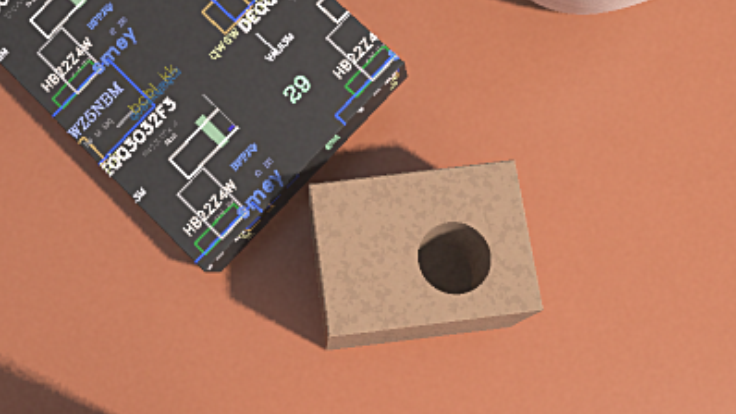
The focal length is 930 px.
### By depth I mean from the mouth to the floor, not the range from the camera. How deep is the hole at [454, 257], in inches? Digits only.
1.3

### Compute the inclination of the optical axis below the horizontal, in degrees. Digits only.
76

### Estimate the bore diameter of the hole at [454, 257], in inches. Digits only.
0.8

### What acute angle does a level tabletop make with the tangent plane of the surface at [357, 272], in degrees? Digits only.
0

